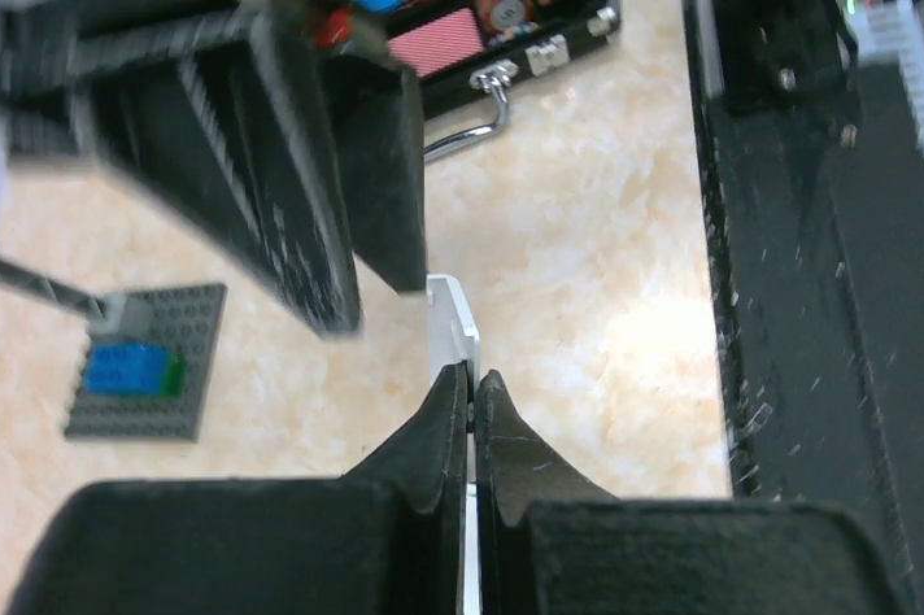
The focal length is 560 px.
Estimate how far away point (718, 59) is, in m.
0.391
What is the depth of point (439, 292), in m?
0.152
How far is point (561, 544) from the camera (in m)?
0.035
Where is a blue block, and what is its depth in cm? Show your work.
Pixel: (126, 369)
Edges: (86, 369), (165, 369)
Size in pixels = 165 - 86 = 79 px
Real size ~ 6.0 cm
Distance = focal length * real size / size in pixels = 560 * 6.0 / 79 = 42.5 cm
